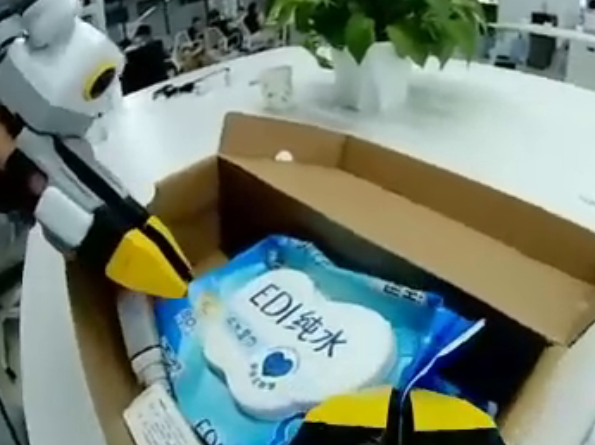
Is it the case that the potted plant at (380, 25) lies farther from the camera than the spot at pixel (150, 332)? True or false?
True

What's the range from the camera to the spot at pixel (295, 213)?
22.9 cm

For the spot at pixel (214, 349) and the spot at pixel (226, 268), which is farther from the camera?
The spot at pixel (226, 268)

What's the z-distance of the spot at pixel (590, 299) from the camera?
15.9 cm

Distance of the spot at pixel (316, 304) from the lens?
17.6 cm

